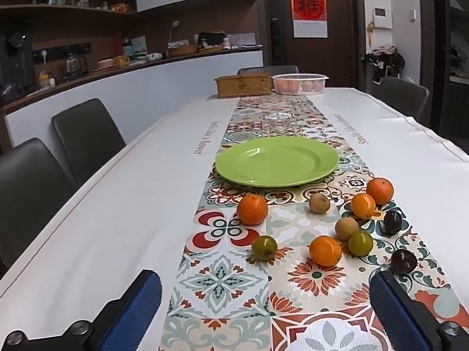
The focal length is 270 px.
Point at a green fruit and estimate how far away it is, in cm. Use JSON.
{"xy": [264, 247], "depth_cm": 27.7}
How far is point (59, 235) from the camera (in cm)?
34.4
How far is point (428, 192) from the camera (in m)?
0.384
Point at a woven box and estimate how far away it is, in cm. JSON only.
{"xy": [257, 84], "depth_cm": 115.6}
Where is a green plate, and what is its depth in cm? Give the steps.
Location: (271, 160)
Endpoints: (215, 162), (338, 162)
Size in the image = 338 - 215 = 123 px
Physical size: about 21.8 cm
Depth = focal length * physical size / size in the image = 270 * 21.8 / 123 = 47.9 cm
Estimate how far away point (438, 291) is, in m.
0.220
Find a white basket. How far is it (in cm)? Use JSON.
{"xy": [288, 84], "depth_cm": 112.5}
